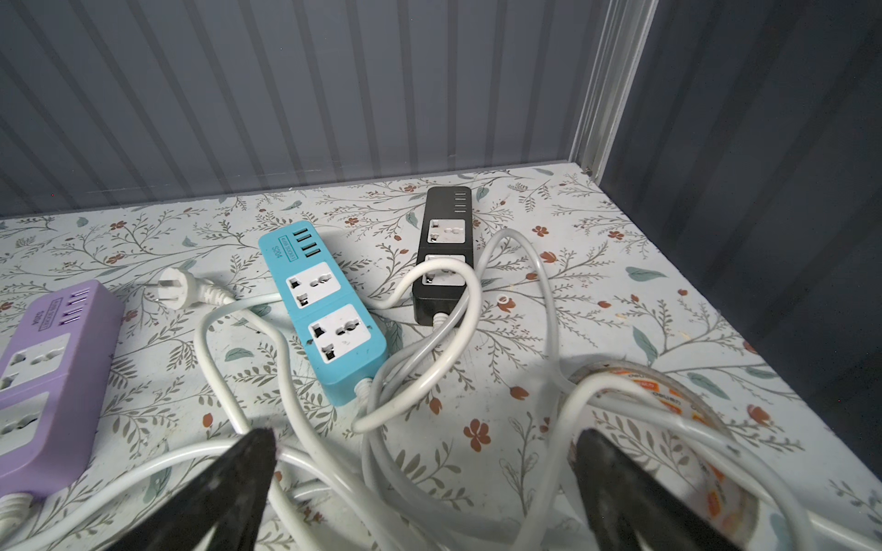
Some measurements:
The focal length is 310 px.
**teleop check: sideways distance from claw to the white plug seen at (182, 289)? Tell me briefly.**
Probably 8.2in to the left.

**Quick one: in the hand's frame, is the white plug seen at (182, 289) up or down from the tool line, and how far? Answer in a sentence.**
Shift 1.7in down.

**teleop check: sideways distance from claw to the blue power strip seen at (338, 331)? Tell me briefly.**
Probably 2.5in to the left.

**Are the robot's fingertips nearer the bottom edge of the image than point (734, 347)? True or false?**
True.

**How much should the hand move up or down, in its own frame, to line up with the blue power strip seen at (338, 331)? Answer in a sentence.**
The gripper should go 1.7in down.

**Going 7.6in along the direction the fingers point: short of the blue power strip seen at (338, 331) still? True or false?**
false

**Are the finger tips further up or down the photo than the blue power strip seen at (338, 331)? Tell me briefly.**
The finger tips are further down in the photo.

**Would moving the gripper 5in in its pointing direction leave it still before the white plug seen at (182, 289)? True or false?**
true

